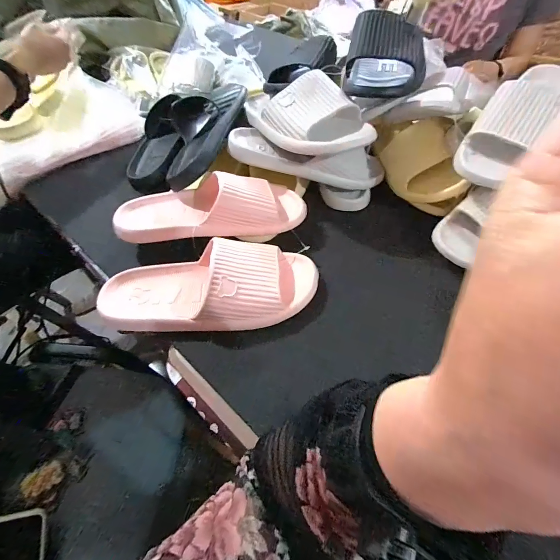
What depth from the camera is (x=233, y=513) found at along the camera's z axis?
0.21m

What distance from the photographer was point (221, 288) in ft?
1.15

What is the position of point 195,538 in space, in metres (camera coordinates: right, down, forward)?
(-0.049, 0.148, 0.203)

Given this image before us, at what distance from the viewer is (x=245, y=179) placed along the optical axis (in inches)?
16.60

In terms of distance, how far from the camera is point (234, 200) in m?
0.40

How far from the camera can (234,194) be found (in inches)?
15.56

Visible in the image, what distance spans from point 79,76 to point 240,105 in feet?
1.53

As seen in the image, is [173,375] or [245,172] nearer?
[173,375]

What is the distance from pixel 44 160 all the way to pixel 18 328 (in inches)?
14.70

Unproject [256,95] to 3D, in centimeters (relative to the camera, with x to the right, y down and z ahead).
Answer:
(-4.6, -35.5, 56.3)

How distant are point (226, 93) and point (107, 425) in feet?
2.07

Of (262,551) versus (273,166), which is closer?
(262,551)

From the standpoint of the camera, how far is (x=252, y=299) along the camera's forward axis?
35.6 centimetres

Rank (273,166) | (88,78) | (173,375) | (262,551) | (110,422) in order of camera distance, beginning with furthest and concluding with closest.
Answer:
(88,78) → (110,422) → (273,166) → (173,375) → (262,551)

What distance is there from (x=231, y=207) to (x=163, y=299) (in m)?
0.14

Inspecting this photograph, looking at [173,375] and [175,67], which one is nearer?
[173,375]

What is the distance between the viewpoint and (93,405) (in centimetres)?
65.6

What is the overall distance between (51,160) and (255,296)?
1.663 ft

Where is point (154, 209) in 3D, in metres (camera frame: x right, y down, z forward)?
(-0.176, -0.103, 0.438)

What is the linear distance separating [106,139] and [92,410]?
1.751 feet

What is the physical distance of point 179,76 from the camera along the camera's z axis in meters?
0.72

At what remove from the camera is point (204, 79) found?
70.1 cm

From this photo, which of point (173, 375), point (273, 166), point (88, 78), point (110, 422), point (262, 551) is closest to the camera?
point (262, 551)
